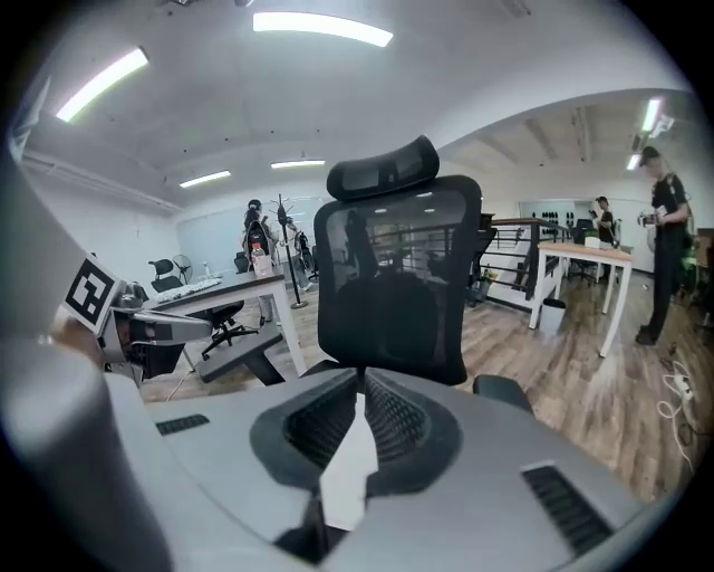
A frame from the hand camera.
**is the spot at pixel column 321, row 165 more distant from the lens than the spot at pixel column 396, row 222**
Yes

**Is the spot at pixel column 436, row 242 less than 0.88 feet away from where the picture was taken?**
No

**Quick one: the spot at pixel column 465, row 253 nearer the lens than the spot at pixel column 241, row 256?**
Yes

